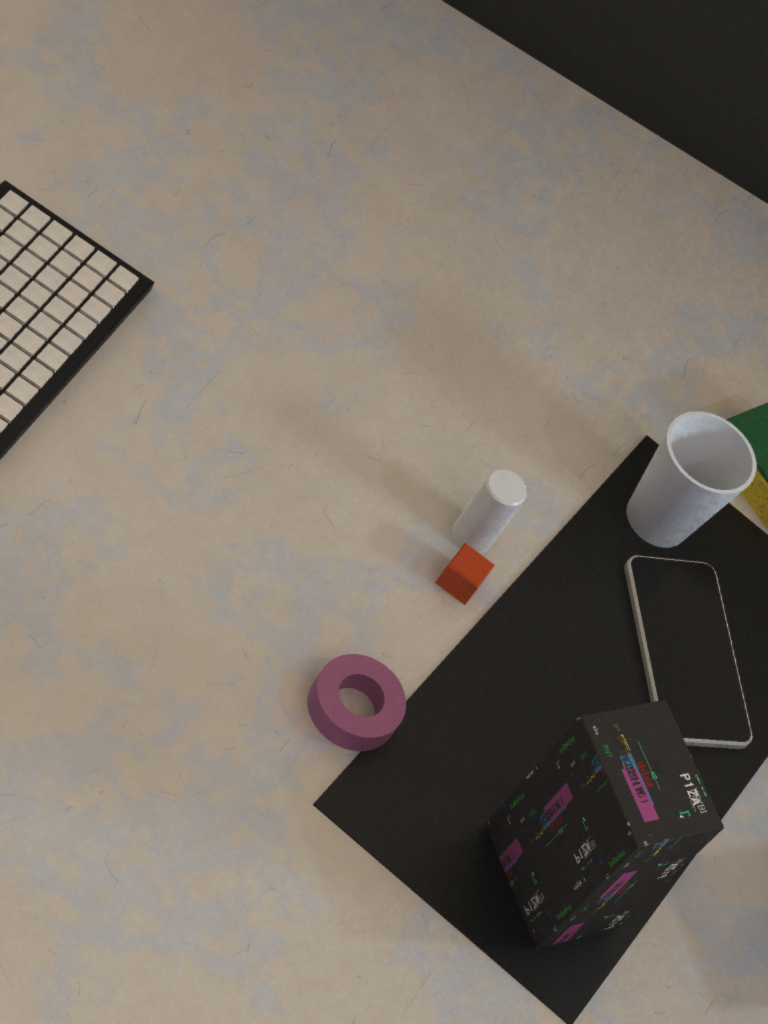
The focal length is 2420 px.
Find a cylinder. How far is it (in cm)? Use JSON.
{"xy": [489, 510], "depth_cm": 167.0}
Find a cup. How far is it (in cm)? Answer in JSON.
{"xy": [690, 478], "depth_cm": 170.0}
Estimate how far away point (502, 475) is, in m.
1.673
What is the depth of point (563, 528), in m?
1.752
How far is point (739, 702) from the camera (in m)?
1.711
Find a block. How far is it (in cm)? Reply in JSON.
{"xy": [464, 573], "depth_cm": 166.6}
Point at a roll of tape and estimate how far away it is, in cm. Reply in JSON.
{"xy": [343, 720], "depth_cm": 157.1}
